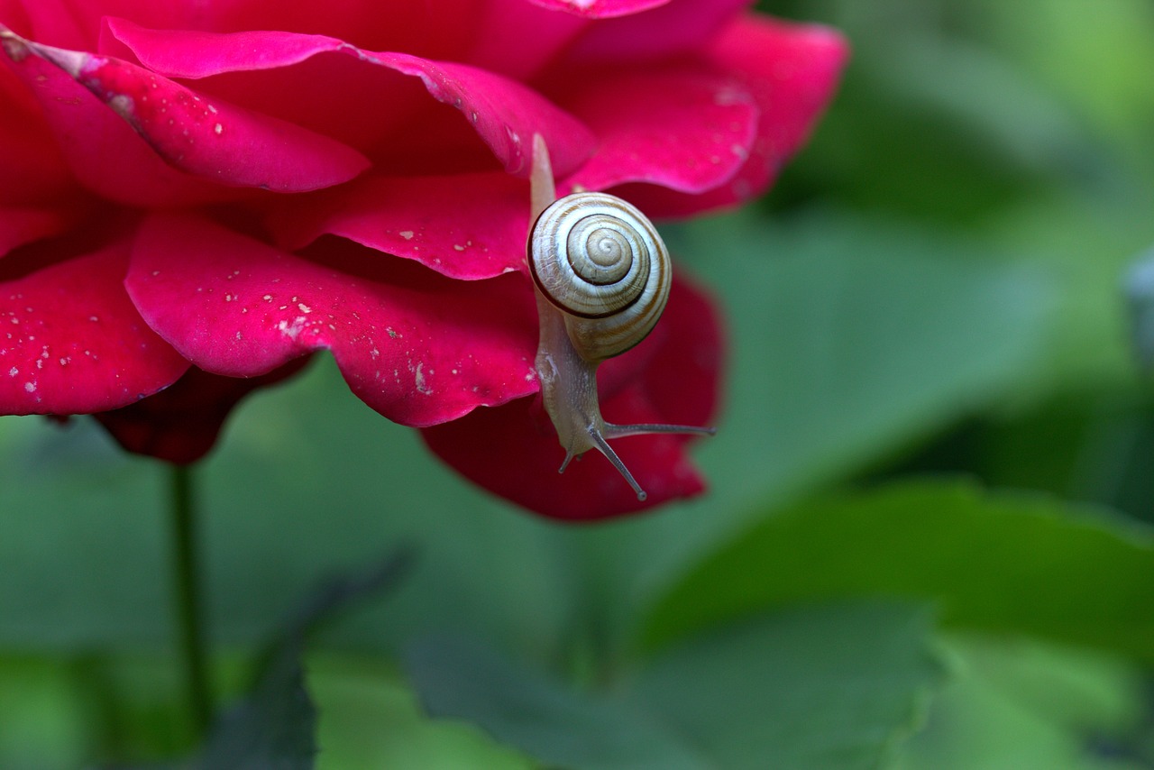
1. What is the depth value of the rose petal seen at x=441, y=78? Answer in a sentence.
The rose petal seen at x=441, y=78 sits about 7.6 inches away.
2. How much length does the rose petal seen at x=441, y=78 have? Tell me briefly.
around 2.2 inches
